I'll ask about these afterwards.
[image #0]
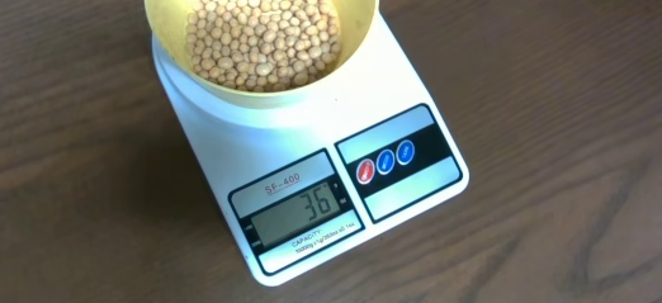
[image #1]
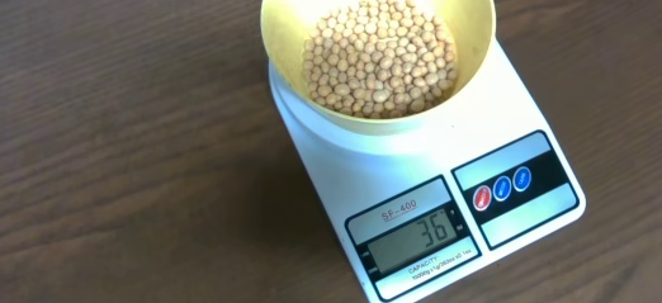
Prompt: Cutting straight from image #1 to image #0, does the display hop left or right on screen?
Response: left

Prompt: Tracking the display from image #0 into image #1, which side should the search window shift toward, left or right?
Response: right

